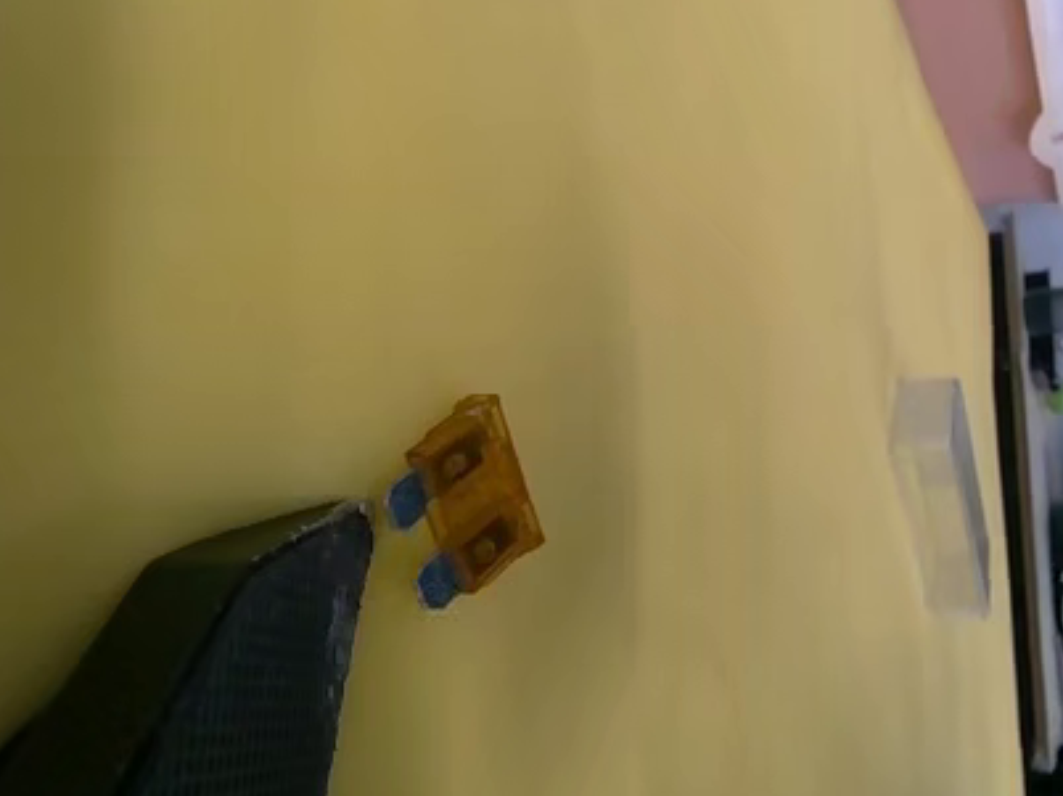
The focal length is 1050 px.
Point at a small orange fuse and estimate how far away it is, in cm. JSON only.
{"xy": [474, 506], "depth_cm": 11.2}
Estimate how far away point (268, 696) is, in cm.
7.3
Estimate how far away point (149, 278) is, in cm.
8.5
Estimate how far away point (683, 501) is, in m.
0.180
